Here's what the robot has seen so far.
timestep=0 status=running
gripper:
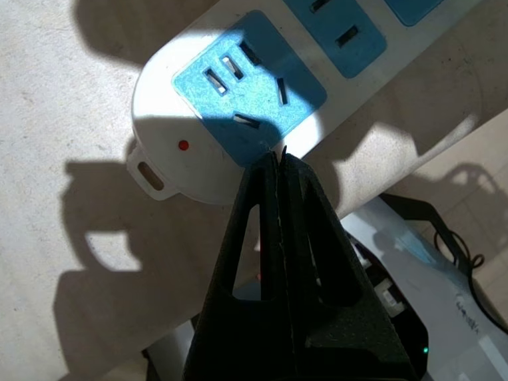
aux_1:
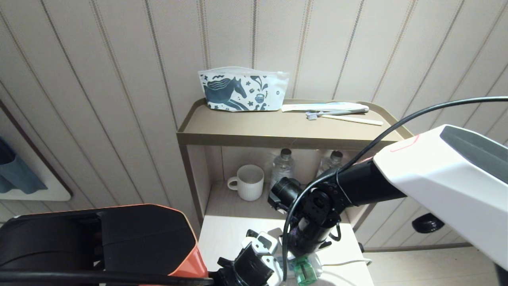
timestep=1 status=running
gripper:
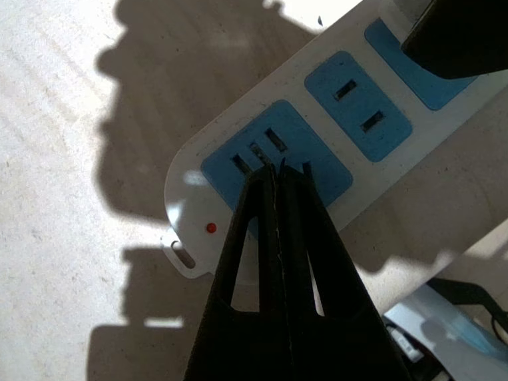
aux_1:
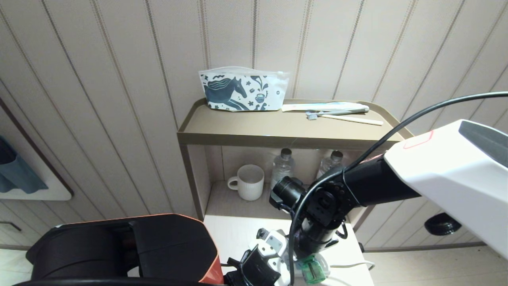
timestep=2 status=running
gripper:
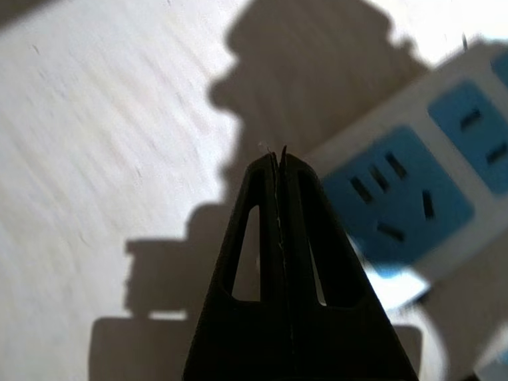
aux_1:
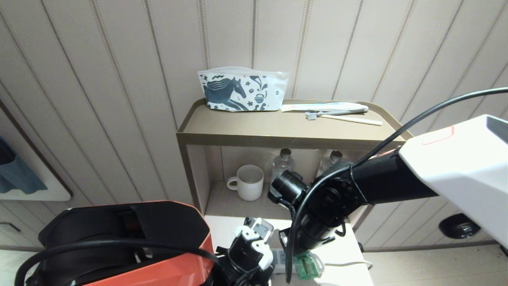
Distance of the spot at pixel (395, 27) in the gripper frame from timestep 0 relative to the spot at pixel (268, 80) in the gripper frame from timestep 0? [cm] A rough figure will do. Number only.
5
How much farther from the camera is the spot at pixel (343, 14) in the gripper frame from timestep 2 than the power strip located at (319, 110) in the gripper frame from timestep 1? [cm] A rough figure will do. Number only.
4
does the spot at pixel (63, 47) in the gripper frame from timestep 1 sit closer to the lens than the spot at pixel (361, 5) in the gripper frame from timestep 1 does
no
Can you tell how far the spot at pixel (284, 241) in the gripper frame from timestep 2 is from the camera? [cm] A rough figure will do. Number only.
10
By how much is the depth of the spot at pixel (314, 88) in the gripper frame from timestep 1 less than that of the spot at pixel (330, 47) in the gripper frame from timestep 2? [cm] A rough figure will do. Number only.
4
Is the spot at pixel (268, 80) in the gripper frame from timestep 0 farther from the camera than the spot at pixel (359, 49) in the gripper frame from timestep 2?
no
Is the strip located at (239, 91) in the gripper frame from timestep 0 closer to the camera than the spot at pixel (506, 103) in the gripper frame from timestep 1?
yes
